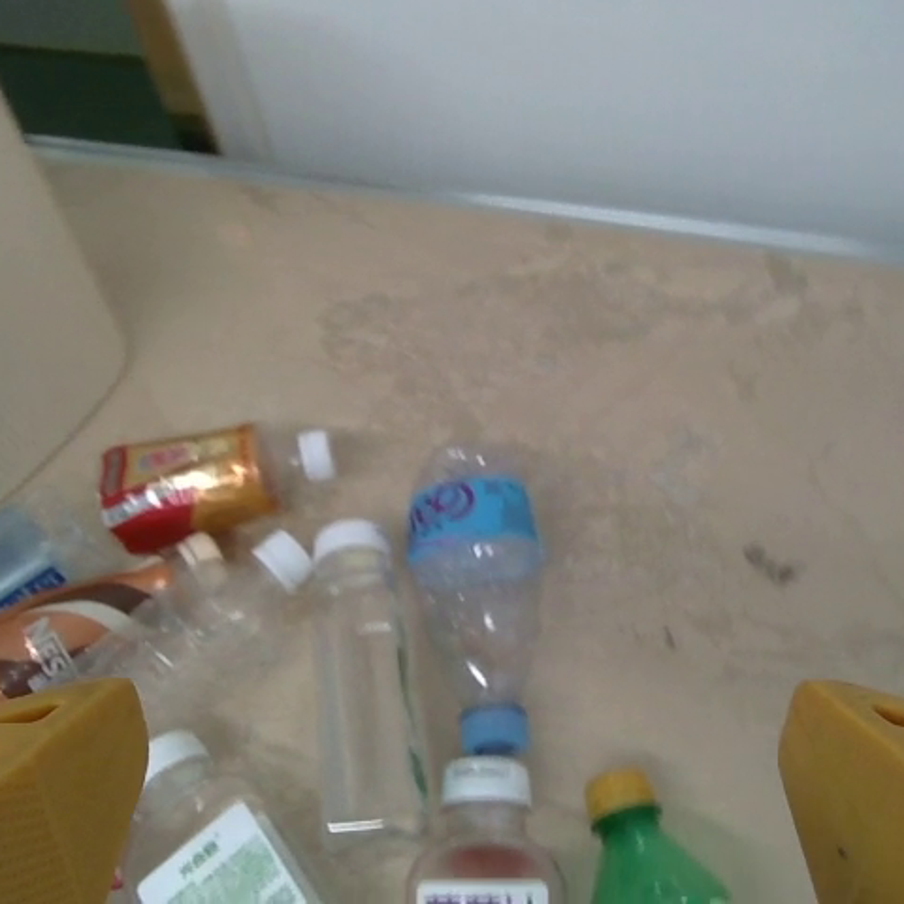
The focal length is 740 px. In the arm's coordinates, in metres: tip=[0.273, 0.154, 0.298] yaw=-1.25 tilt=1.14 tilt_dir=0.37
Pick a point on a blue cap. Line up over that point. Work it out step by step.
Blue cap: at (492, 729)
Going straight down, the gripper lands: below the image
Offset right in the image ≈ -0.012 m
Offset up in the image ≈ 0.077 m
Image right, in the arm's axes = (cos(yaw), sin(yaw)) = (cos(-1.25), sin(-1.25)) = (0.315, -0.949)
Image up, in the arm's axes = (-sin(yaw), cos(yaw)) = (0.949, 0.315)
Move = offset right × image right + offset up × image up = -0.012 × (0.315, -0.949) + 0.077 × (0.949, 0.315) = (0.069, 0.036) m
Target = tip + move = (0.273, 0.154) + (0.069, 0.036) = (0.342, 0.190) m
Length of the move = √(0.069² + 0.036²) = 0.078 m
Lined up to begin with (within 0.02 m)? 0.078 ≥ 0.02, so no
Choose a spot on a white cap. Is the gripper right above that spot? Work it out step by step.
White cap: at (475, 780)
Going straight down, the gripper lands: below the image
Offset right in the image ≈ -0.020 m
Offset up in the image ≈ 0.054 m
Image right, in the arm's axes = (cos(yaw), sin(yaw)) = (cos(-1.25), sin(-1.25)) = (0.315, -0.949)
Image up, in the arm's axes = (-sin(yaw), cos(yaw)) = (0.949, 0.315)
Move = offset right × image right + offset up × image up = -0.020 × (0.315, -0.949) + 0.054 × (0.949, 0.315) = (0.045, 0.036) m
Target = tip + move = (0.273, 0.154) + (0.045, 0.036) = (0.318, 0.190) m
Length of the move = √(0.045² + 0.036²) = 0.058 m
Lined up (within 0.02 m)? 0.058 ≥ 0.02, so no
